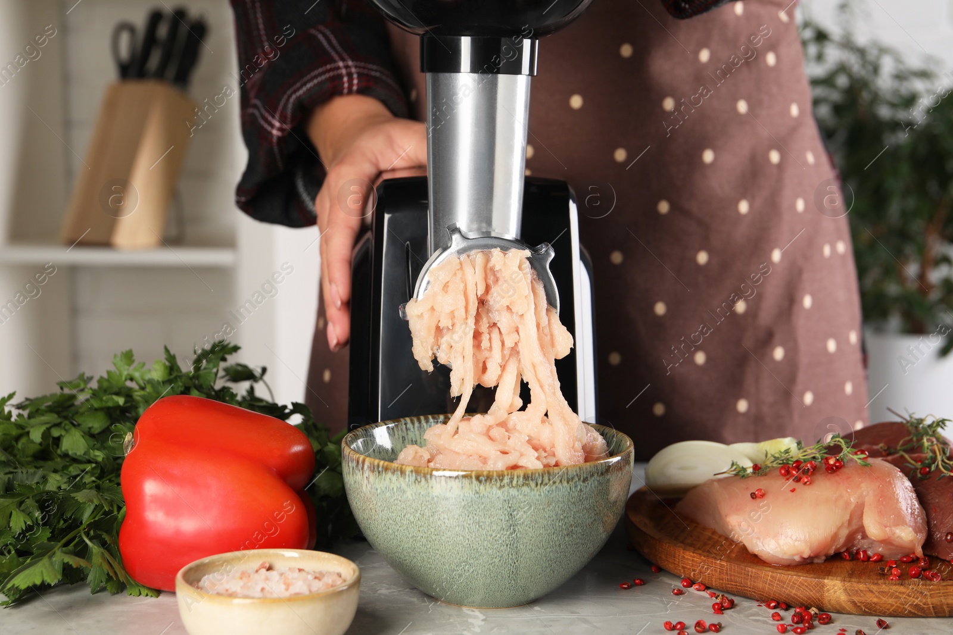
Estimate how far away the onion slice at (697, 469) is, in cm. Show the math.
Endpoints: (645, 485), (732, 448)
Actual span ≈ 9.0 cm
Span in pixels = √((732 − 645)² + (485 − 448)²) = 95 px
Focal length ≈ 850 px
Distance from the camera = focal length × actual span / span in pixels = 850 × 9.0 / 95 = 80.5 cm
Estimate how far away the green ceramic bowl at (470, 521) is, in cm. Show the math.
Endpoints: (342, 478), (626, 498)
Actual span ≈ 19.4 cm
Span in pixels = √((626 − 342)² + (498 − 478)²) = 285 px
Distance from the camera = focal length × actual span / span in pixels = 850 × 19.4 / 285 = 57.9 cm
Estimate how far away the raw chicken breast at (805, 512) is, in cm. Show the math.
Endpoints: (676, 511), (914, 492)
Actual span ≈ 18.5 cm
Span in pixels = √((914 − 676)² + (511 − 492)²) = 239 px
Distance from the camera = focal length × actual span / span in pixels = 850 × 18.5 / 239 = 65.8 cm
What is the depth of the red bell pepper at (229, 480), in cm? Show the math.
Endpoints: (121, 470), (313, 470)
Actual span ≈ 14.8 cm
Span in pixels = 313 − 121 = 192 px
Distance from the camera = focal length × actual span / span in pixels = 850 × 14.8 / 192 = 65.5 cm
